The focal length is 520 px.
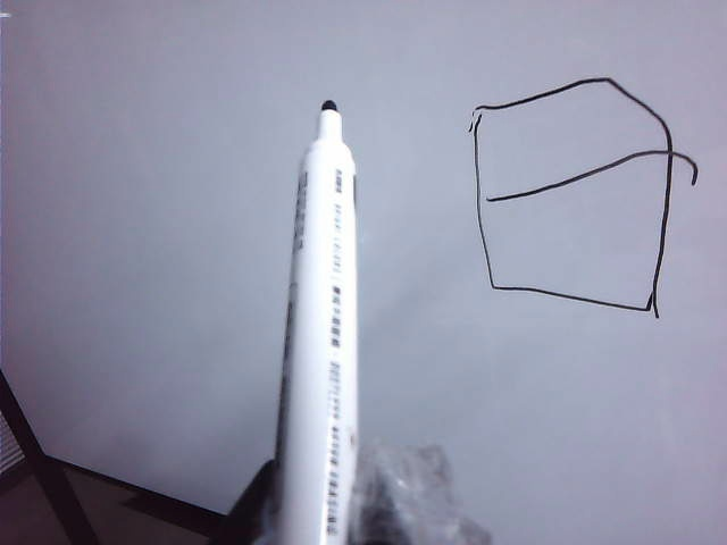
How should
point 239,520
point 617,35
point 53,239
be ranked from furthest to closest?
1. point 53,239
2. point 617,35
3. point 239,520

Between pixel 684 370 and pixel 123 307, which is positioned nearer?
pixel 684 370

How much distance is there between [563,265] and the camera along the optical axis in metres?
0.38

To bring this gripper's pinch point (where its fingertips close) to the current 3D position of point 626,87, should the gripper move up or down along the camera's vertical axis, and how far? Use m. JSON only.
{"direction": "up", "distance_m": 0.148}

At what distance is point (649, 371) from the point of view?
1.258ft

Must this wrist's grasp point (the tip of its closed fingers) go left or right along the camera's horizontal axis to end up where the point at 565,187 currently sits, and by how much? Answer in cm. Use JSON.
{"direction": "right", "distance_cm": 14.2}

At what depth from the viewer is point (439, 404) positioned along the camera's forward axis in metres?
0.49

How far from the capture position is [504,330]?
422mm

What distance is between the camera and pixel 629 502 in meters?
0.44

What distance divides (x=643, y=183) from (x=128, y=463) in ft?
2.75

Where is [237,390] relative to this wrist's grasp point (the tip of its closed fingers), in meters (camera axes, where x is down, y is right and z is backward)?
(0.105, -0.149, -0.522)

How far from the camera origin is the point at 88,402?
0.81 metres

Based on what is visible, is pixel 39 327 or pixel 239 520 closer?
pixel 239 520

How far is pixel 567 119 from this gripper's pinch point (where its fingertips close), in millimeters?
306

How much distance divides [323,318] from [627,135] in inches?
11.47

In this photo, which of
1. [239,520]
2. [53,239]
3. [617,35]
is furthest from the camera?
[53,239]

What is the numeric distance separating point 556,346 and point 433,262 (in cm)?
11.7

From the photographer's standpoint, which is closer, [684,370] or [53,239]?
[684,370]

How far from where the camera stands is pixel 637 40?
0.984ft

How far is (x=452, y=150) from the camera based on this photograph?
0.38 m

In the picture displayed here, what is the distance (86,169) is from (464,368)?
444mm

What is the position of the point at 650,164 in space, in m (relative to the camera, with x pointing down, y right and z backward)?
(-0.067, 0.176, -0.325)

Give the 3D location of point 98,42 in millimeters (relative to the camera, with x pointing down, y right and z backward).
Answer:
(-208, -247, -471)

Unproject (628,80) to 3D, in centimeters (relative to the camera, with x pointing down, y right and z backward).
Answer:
(-11.4, 15.5, -31.1)

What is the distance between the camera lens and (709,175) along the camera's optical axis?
0.31 m

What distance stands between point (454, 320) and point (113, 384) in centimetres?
54.9

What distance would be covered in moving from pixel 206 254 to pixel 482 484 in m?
0.36
